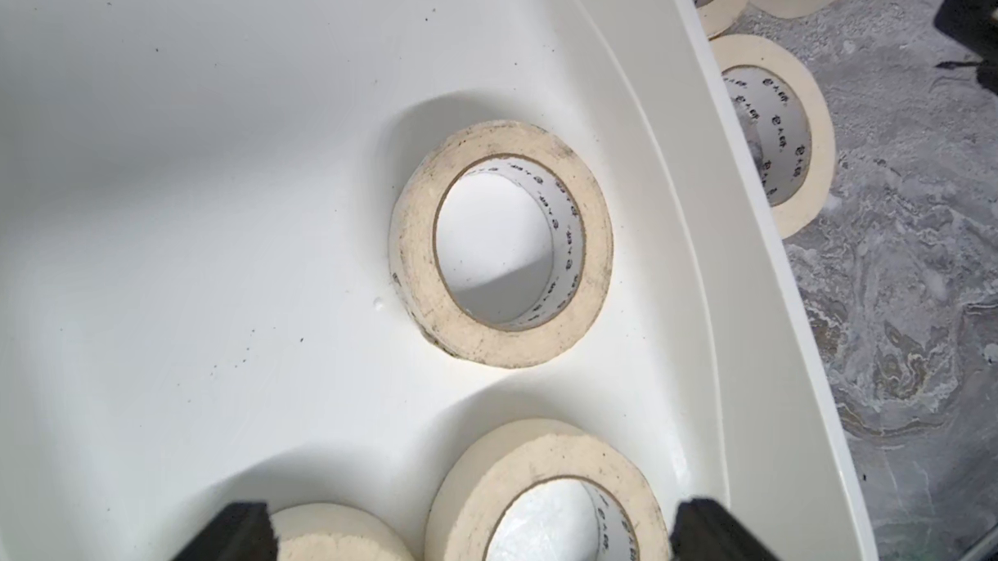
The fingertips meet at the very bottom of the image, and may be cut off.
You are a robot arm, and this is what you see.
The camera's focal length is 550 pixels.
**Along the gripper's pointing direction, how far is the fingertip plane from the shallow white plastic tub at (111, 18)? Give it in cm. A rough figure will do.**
21

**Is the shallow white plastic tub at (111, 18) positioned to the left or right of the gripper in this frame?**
left

